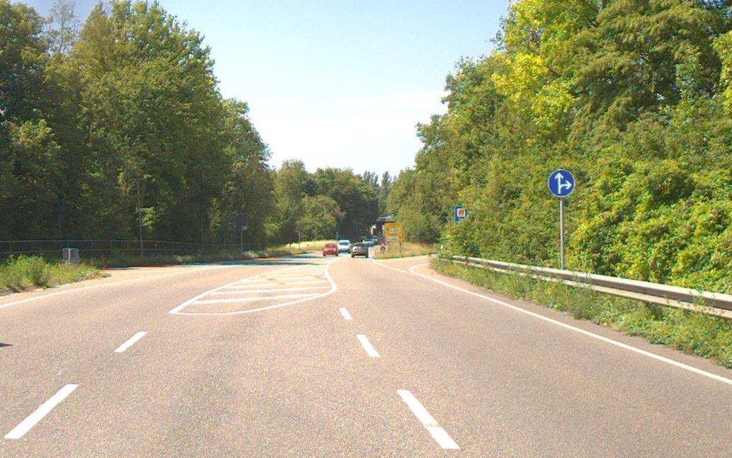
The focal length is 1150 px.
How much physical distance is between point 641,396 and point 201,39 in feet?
213

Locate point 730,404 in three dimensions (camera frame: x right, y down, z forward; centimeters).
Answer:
(324, 149, 1057)

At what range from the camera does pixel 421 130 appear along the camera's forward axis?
64.1m

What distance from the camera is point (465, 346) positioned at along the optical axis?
15.4 meters

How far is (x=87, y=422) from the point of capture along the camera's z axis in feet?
29.0

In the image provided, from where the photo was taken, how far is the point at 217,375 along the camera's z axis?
11.8 meters

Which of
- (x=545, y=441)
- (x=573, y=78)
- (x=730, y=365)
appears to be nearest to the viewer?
(x=545, y=441)

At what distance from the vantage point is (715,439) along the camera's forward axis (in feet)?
28.9

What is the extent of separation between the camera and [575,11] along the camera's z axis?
36.6 m

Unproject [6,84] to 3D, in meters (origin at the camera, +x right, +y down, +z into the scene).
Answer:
(-18.21, -7.00, 57.08)

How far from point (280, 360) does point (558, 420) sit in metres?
4.69

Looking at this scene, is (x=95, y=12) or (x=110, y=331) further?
(x=95, y=12)

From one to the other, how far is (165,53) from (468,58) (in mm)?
22049

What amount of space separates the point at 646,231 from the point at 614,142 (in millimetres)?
6741

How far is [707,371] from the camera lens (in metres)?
13.1

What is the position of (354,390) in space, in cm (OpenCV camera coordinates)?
(-11, 145, 1088)

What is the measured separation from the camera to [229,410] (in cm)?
957

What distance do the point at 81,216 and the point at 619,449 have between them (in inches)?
2255

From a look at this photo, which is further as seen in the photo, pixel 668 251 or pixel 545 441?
pixel 668 251

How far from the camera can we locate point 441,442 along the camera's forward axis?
8.31 meters

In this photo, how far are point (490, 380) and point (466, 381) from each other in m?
0.25

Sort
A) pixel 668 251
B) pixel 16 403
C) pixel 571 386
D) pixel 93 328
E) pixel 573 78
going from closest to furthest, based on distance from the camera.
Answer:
1. pixel 16 403
2. pixel 571 386
3. pixel 93 328
4. pixel 668 251
5. pixel 573 78

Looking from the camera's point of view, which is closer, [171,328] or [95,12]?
[171,328]
